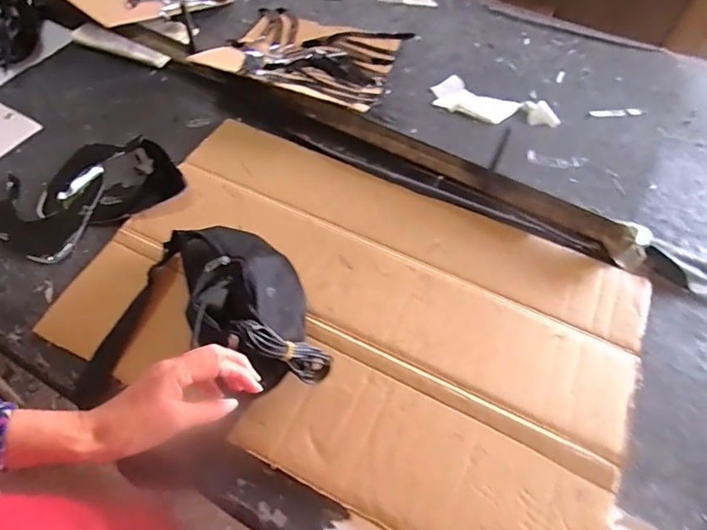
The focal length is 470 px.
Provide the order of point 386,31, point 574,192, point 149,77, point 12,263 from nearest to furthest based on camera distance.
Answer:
point 12,263 → point 574,192 → point 149,77 → point 386,31

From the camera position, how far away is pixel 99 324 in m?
0.687

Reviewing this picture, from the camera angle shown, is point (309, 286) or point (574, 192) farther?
point (574, 192)

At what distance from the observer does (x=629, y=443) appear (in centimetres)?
62.5

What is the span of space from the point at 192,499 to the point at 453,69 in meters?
1.263

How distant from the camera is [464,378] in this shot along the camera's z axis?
65.8cm

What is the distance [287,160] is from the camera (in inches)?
35.13

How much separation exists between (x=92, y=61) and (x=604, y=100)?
44.67 inches

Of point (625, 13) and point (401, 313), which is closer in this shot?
point (401, 313)

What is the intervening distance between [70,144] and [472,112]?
0.790 metres

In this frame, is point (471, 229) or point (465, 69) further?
point (465, 69)

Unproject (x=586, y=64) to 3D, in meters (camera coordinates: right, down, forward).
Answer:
(0.540, -0.464, 1.089)

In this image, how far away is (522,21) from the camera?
3.838 feet

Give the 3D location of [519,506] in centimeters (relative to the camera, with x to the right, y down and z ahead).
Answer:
(19.8, 28.6, 57.0)

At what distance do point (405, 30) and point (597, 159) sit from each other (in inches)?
22.18

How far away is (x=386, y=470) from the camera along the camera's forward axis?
0.579 m

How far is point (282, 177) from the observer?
88.0cm

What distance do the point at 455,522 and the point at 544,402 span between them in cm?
19.8

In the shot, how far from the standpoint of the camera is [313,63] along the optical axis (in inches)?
38.64

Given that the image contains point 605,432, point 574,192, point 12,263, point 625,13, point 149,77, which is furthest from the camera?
point 625,13

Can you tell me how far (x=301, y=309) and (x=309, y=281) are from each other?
69 mm

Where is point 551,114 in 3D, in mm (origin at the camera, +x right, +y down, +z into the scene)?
(413, -315, 983)

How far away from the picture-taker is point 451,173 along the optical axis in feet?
2.628
